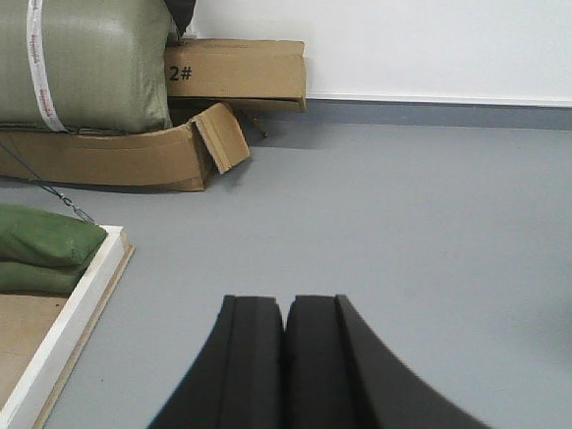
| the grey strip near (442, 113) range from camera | 2.04 metres |
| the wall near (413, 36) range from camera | 1.87 metres |
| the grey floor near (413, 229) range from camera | 1.55 metres |
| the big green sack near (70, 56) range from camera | 1.45 metres |
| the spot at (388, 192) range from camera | 1.70 metres |
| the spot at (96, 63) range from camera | 1.46 metres |
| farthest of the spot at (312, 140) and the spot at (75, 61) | the spot at (312, 140) |
